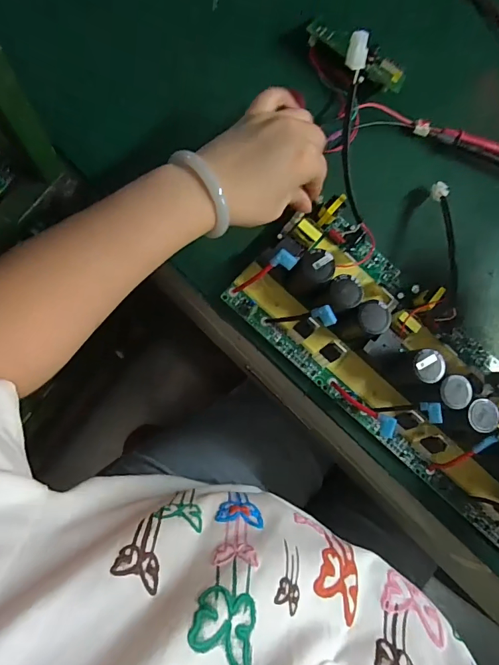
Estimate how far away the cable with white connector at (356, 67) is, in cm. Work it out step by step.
Edge pixels: (360, 29), (354, 219)
Actual span ≈ 15.3 cm
Span in pixels = √((360 − 354)² + (219 − 29)²) = 190 px
Focal length ≈ 410 px
Depth = focal length × actual span ÷ span in pixels = 410 × 15.3 ÷ 190 = 33.0 cm
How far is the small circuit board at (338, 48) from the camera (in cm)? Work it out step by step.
Edge pixels: (306, 27), (403, 82)
Actual span ≈ 11.0 cm
Span in pixels = √((403 − 306)² + (82 − 27)²) = 112 px
Depth = focal length × actual span ÷ span in pixels = 410 × 11.0 ÷ 112 = 40.3 cm
